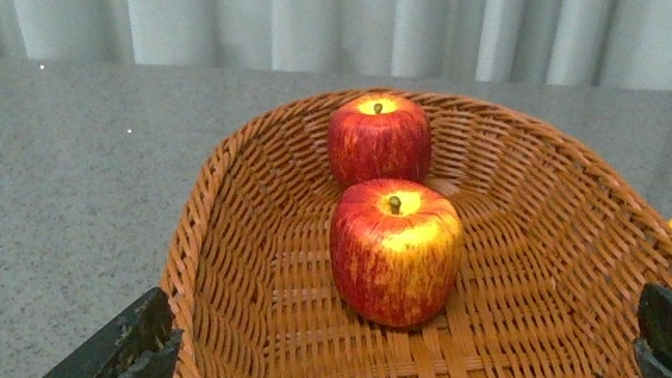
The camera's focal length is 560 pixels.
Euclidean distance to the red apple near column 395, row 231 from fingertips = 16.5 cm.
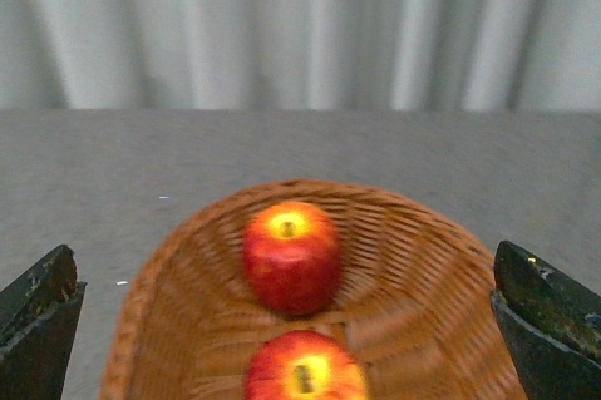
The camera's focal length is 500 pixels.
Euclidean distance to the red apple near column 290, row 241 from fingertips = 22.5 cm.
